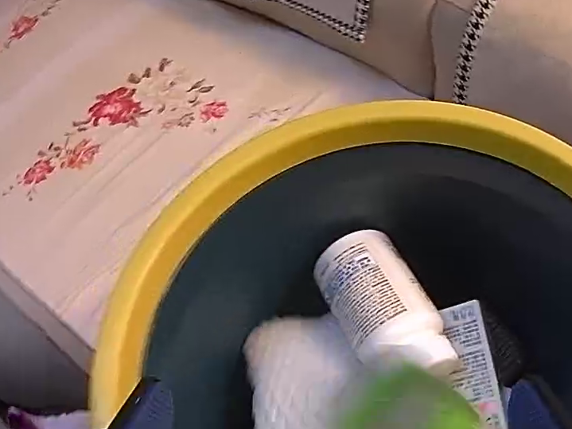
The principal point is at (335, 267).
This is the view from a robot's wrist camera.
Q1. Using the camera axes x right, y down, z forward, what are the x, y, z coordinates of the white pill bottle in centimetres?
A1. (1.8, 1.6, 23.3)

